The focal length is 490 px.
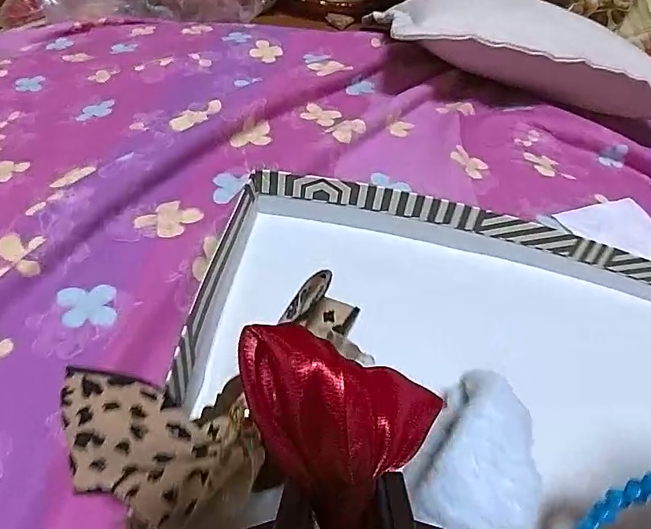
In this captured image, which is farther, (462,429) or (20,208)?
(20,208)

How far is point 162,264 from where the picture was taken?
0.957ft

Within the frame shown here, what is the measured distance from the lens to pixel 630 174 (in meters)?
0.47

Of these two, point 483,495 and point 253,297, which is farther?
point 253,297

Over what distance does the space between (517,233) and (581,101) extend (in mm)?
315

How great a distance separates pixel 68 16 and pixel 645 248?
821 millimetres

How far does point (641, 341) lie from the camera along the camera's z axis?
0.29 meters

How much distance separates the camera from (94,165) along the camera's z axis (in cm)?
35.7

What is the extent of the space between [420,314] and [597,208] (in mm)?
245

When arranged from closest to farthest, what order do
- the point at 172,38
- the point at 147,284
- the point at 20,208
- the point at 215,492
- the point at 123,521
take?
the point at 215,492, the point at 123,521, the point at 147,284, the point at 20,208, the point at 172,38

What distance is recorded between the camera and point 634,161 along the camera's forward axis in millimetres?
464

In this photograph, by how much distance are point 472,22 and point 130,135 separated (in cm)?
33.8

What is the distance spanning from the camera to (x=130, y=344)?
24.7 cm

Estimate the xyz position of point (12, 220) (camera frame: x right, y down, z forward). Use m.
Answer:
(-0.214, -0.041, 0.284)

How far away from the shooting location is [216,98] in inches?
16.90

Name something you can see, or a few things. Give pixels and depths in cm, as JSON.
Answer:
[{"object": "striped white tray", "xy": [505, 230], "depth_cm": 30.5}, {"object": "red satin bow", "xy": [331, 400], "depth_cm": 9.8}]

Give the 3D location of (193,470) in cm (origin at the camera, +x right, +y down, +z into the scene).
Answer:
(-4.8, 7.1, 15.6)

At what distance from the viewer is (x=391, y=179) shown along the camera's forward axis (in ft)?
1.24
